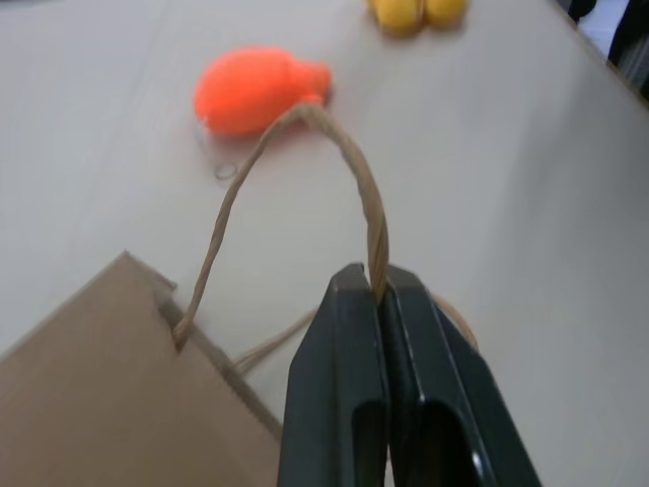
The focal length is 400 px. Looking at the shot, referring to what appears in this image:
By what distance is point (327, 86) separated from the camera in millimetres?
323

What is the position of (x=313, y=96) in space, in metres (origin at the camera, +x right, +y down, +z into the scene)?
(-0.010, -0.115, 0.311)

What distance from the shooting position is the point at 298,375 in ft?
0.213

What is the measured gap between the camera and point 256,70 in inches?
11.28

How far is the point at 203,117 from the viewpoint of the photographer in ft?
0.952

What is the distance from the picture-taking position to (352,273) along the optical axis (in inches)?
3.23

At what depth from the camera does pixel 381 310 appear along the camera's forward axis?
7.6cm

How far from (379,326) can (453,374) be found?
17 mm

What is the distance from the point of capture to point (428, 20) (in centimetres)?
38.8

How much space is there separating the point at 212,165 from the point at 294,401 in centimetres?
27.1

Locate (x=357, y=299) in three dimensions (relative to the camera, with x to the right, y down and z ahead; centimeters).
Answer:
(0.6, 1.0, 7.4)

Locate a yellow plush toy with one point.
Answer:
[418,9]

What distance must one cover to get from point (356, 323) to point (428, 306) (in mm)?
14

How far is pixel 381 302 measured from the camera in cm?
7.7
